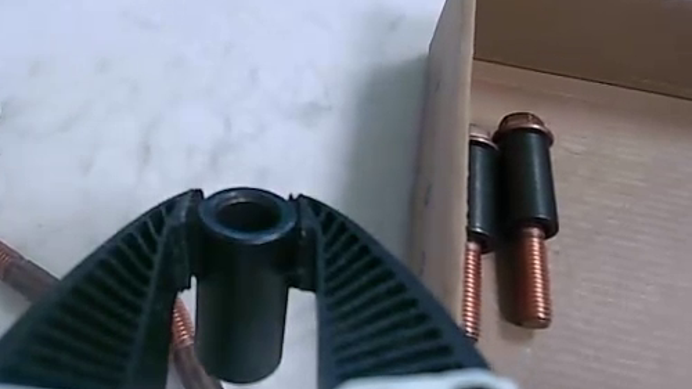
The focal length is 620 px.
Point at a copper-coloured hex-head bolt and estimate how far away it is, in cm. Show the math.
Location: (523, 141)
Edges: (522, 112), (535, 328)
Span in the image = sqrt((535 - 522)^2 + (328 - 112)^2) = 216 px
Real span: about 7.4 cm
Depth = focal length * real span / span in the image = 620 * 7.4 / 216 = 21.2 cm
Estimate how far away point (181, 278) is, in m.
0.123
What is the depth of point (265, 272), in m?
0.119
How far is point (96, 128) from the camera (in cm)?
23.9
